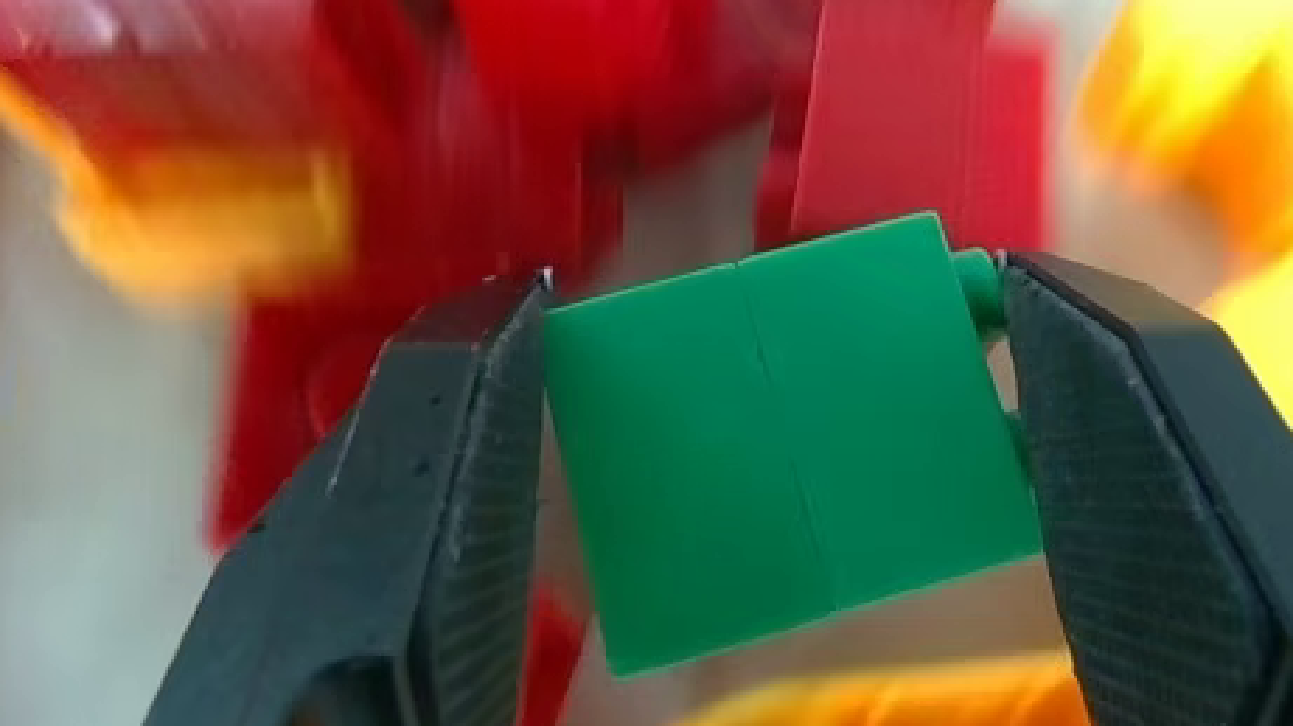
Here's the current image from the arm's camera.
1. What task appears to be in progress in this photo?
Picking up toy blocks
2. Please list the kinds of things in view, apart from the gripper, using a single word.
Blocks
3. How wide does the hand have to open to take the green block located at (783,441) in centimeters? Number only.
3.9
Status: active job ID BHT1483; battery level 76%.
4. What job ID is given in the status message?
The job ID is BHT1483.
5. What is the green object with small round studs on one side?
Toy building blocks
